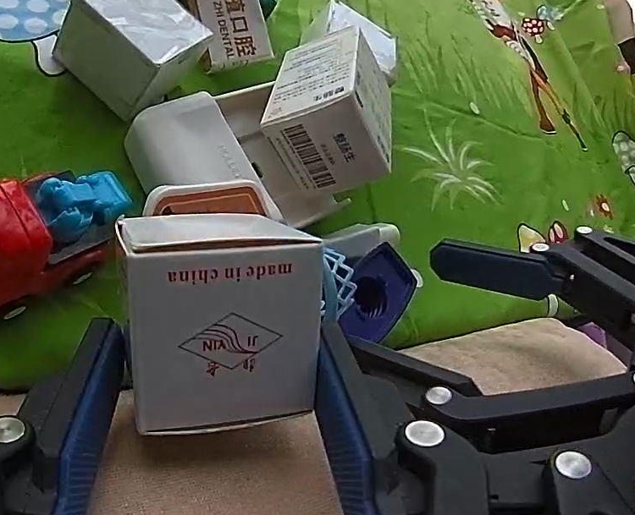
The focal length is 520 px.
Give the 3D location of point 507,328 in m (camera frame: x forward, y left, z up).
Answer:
(0.284, -0.110, -0.042)

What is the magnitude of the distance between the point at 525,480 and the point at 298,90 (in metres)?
0.17

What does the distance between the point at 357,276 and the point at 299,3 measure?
7.45 inches

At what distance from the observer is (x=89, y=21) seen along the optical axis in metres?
0.16

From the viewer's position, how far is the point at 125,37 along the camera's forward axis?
0.16 metres

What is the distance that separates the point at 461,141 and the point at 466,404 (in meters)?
0.25

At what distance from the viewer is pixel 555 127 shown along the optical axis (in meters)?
0.47

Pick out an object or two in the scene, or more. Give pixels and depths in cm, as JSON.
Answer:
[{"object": "white carton", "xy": [226, 330], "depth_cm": 10.1}]

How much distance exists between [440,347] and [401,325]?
0.02 m

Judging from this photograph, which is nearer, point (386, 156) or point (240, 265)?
point (240, 265)

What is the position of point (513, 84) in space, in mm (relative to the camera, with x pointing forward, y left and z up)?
(443, -188, 152)

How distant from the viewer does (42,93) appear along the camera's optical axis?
16.7 centimetres

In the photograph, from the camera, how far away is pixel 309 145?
7.66 inches

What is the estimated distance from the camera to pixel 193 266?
0.316ft

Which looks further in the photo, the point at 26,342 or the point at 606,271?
the point at 606,271

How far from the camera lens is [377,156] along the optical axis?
197 mm

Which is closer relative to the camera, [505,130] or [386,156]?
[386,156]

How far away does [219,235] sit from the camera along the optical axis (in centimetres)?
10.3
